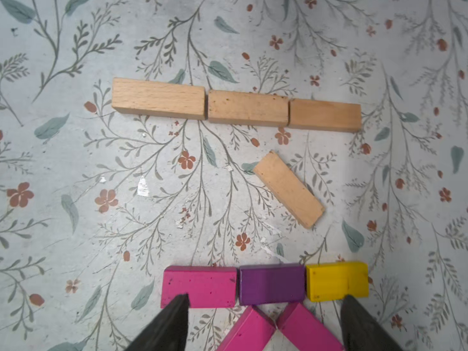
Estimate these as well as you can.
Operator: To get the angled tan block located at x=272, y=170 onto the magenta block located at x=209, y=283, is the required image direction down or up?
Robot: down
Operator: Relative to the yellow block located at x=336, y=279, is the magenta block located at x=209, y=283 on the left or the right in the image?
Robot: left
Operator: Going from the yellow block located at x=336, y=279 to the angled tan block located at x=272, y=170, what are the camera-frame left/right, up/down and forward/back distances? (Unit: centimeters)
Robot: 6.1 left, 9.6 up, 0.1 back
